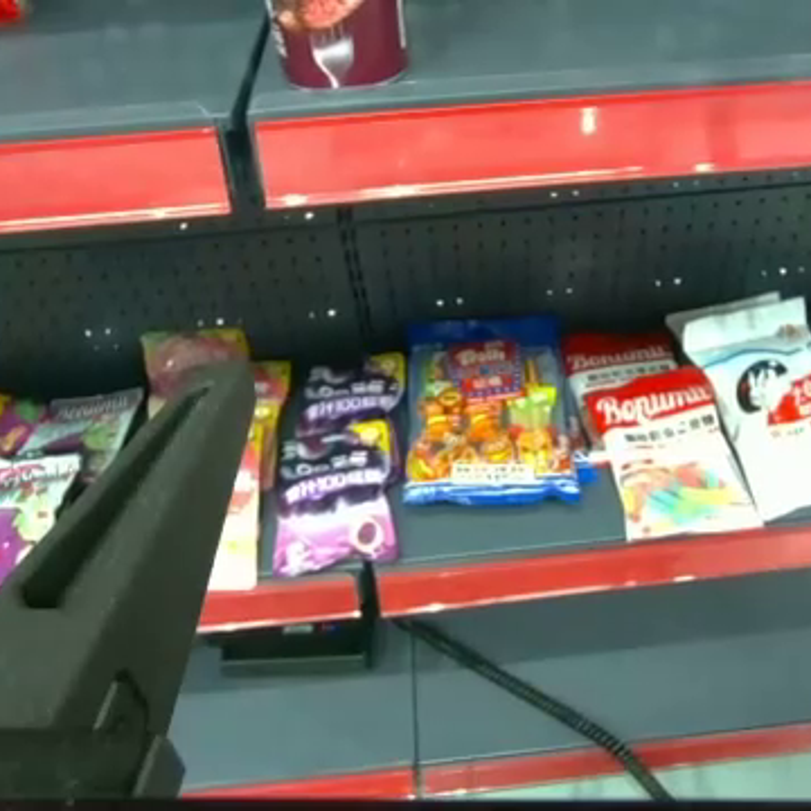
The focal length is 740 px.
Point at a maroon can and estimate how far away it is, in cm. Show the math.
Pixel: (341, 41)
Endpoints: (278, 43), (404, 43)
Apparent size = 404 - 278 = 126 px
Actual size ≈ 6.0 cm
Distance = focal length · actual size / apparent size = 740 · 6.0 / 126 = 35.2 cm
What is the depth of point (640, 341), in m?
0.80
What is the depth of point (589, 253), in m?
0.77
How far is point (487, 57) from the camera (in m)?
0.38
